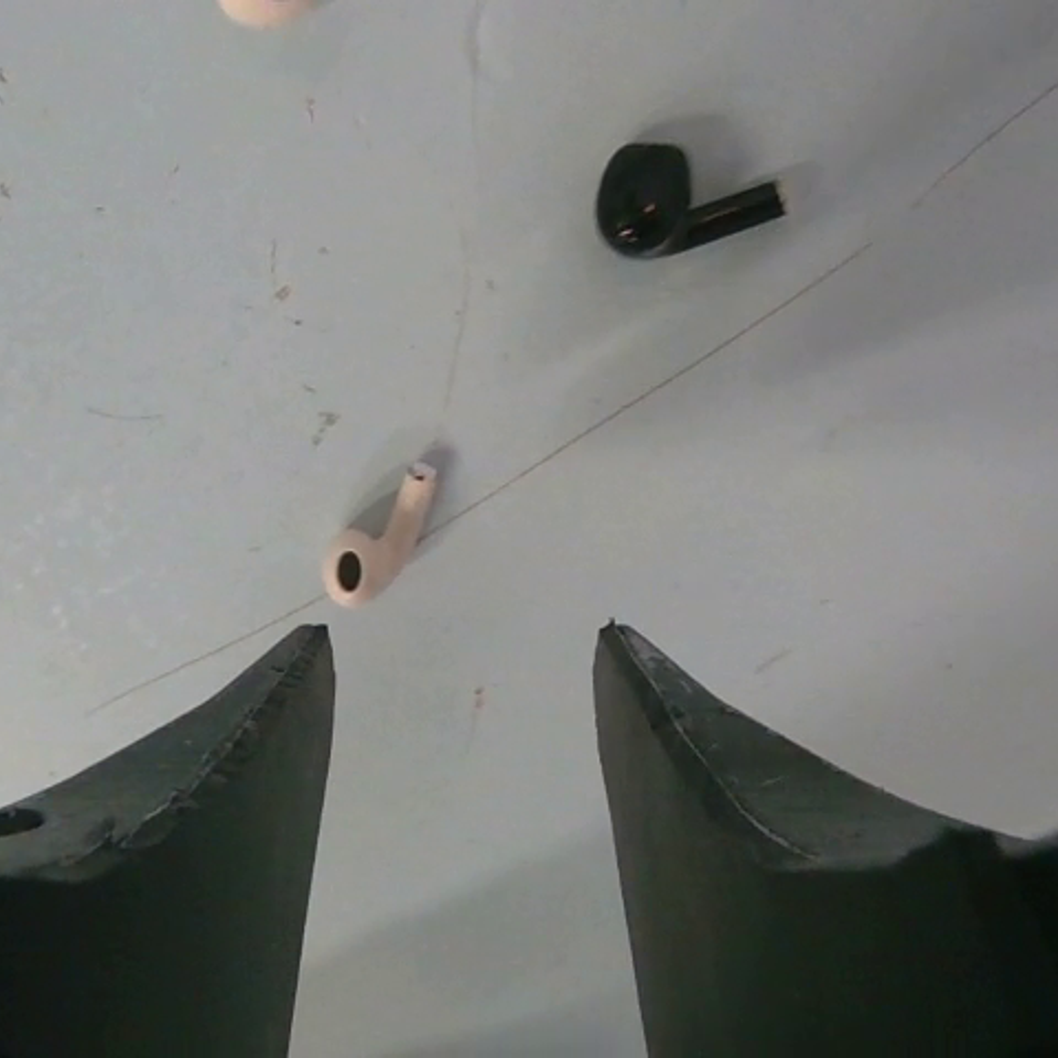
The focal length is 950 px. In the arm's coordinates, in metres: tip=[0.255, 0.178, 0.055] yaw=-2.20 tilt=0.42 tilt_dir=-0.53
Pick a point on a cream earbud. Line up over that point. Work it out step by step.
Cream earbud: pixel (364, 560)
Going straight down, the gripper lands at: (474, 518)
Gap right in the image: about -0.022 m
Gap up in the image: about -0.009 m
Image right, in the arm's axes = (cos(yaw), sin(yaw)) = (cos(-2.20), sin(-2.20)) = (-0.589, -0.808)
Image up, in the arm's axes = (-sin(yaw), cos(yaw)) = (0.808, -0.589)
Move = gap right * image right + gap up * image up = -0.022 * (-0.589, -0.808) + (-0.009) * (0.808, -0.589) = (0.006, 0.023) m
Target = tip + move = (0.255, 0.178) + (0.006, 0.023) = (0.261, 0.201) m
Distance to move = sqrt(0.006^2 + 0.023^2) = 0.024 m
Lined up before the move (within 0.02 m)? 0.024 >= 0.02, so no
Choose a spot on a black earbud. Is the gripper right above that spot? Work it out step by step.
Black earbud: pixel (649, 221)
Going straight down, the gripper lands at: (474, 518)
Gap right in the image: about 0.028 m
Gap up in the image: about 0.059 m
Image right, in the arm's axes = (cos(yaw), sin(yaw)) = (cos(-2.20), sin(-2.20)) = (-0.589, -0.808)
Image up, in the arm's axes = (-sin(yaw), cos(yaw)) = (0.808, -0.589)
Move = gap right * image right + gap up * image up = 0.028 * (-0.589, -0.808) + 0.059 * (0.808, -0.589) = (0.031, -0.057) m
Target = tip + move = (0.255, 0.178) + (0.031, -0.057) = (0.286, 0.121) m
Distance to move = sqrt(0.031^2 + (-0.057)^2) = 0.065 m
Lined up (within 0.02 m)? 0.065 >= 0.02, so no
